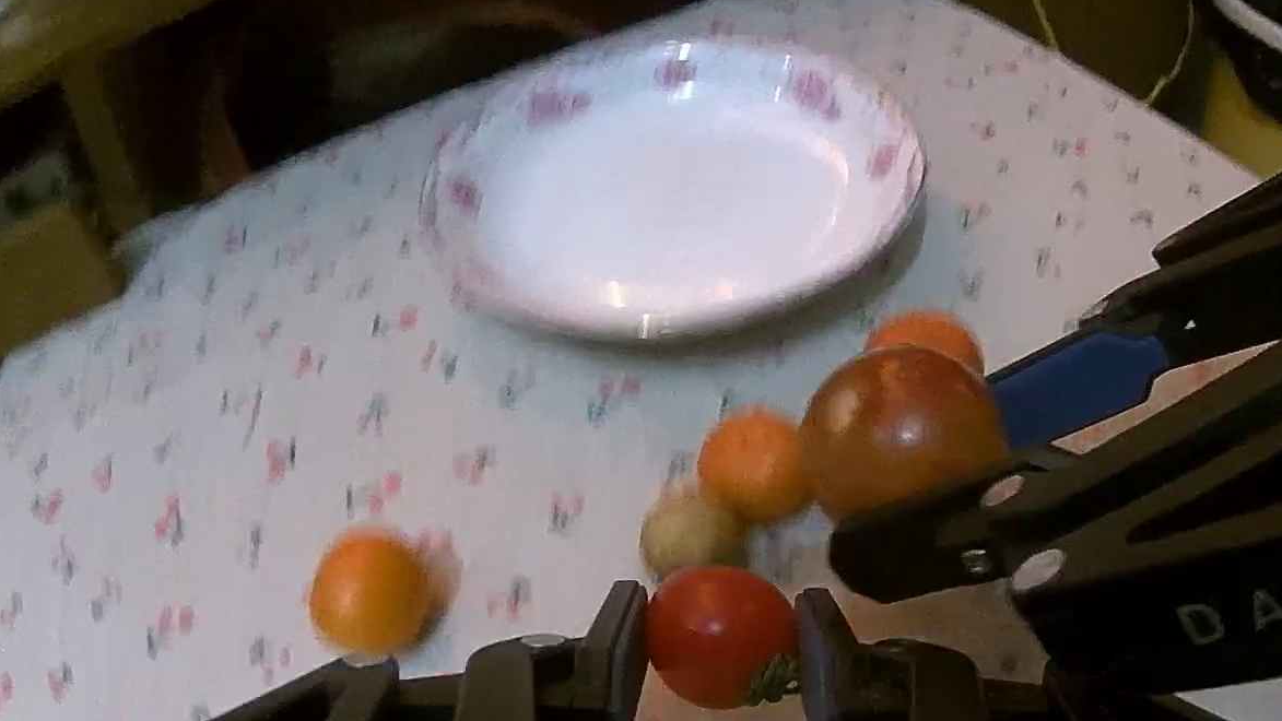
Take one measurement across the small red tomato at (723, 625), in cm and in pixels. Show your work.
Actual span ≈ 2.7 cm
Opposite edges: (723, 566), (723, 710)
Apparent span = 710 − 566 = 144 px
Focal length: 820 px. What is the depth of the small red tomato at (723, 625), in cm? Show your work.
Depth = focal length × actual span / apparent span = 820 × 2.7 / 144 = 15.4 cm
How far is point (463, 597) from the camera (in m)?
0.204
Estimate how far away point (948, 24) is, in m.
0.411
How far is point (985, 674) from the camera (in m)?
0.182
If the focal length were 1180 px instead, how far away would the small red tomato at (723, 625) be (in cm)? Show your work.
Depth = focal length × actual span / apparent span = 1180 × 2.7 / 144 = 22.1 cm
